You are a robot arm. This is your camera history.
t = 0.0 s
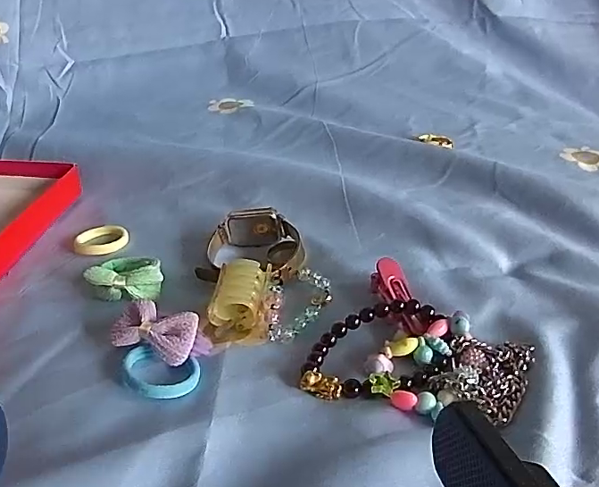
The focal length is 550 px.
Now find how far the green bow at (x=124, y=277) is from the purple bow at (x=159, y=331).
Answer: 57 mm or so.
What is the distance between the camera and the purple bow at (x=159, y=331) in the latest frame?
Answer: 252 mm, roughly.
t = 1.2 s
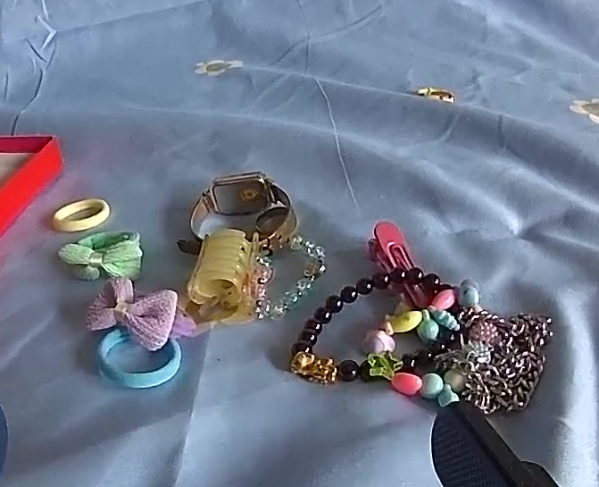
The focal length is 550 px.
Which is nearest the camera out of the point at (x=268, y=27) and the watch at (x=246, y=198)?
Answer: Pretty sure it's the watch at (x=246, y=198).
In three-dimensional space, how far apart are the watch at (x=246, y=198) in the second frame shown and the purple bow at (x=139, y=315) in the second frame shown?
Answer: Just about 110 mm.
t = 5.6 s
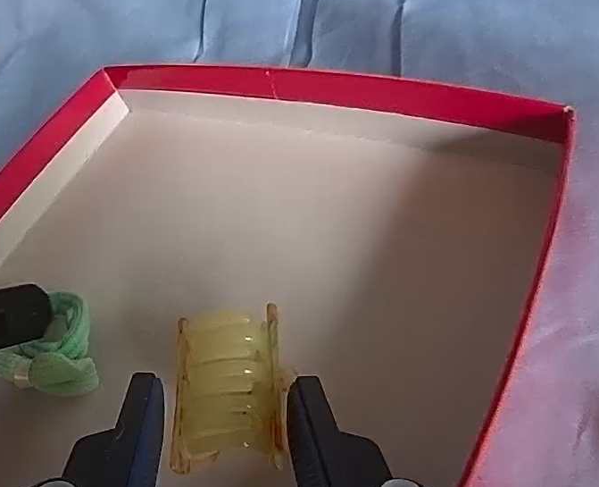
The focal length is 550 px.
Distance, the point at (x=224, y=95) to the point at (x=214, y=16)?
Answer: Just about 128 mm.
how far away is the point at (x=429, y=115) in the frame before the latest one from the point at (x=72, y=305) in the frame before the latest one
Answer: Straight line: 255 mm.
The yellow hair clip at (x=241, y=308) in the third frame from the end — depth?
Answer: Estimated at 264 mm.
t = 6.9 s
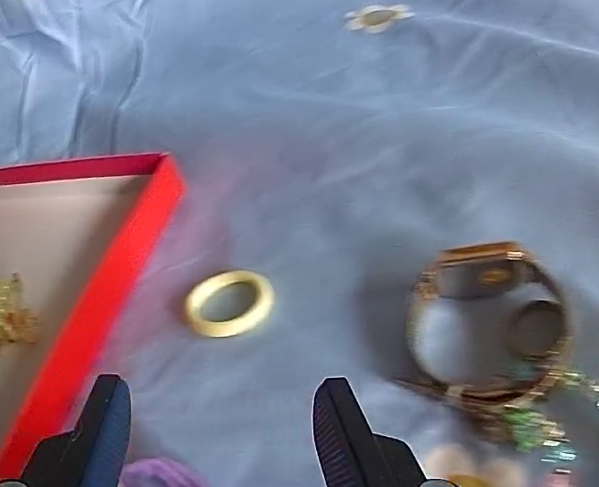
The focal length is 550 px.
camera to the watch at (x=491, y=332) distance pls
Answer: Around 186 mm.
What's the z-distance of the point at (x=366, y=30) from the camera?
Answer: About 341 mm.
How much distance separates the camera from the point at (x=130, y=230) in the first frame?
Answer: It's about 369 mm away.
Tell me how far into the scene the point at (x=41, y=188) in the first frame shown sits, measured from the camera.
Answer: It's roughly 430 mm from the lens.
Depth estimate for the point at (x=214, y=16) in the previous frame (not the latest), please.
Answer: It's roughly 318 mm from the lens.
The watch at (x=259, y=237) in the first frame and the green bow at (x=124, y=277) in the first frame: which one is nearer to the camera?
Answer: The green bow is the nearer one.
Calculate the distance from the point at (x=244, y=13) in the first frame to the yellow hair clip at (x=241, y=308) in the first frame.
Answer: My estimate is 439 mm.
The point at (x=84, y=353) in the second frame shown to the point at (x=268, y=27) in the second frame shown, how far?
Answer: 399 mm or so.
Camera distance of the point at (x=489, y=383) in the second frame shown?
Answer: Estimated at 195 mm.
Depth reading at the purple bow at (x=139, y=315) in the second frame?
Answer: 229 mm, roughly.
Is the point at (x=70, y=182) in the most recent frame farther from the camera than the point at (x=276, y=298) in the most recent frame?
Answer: yes
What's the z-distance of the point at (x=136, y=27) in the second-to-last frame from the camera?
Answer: Roughly 350 mm from the viewpoint.
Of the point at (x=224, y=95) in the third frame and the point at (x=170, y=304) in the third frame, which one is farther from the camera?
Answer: The farther one is the point at (x=224, y=95) in the third frame.
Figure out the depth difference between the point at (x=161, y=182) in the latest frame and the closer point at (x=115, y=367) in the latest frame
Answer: Roughly 53 mm.
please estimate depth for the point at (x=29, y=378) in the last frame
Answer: 240 mm from the camera.
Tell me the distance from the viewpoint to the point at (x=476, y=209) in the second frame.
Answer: Maybe 287 mm.
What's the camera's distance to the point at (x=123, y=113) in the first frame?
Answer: 538 mm from the camera.
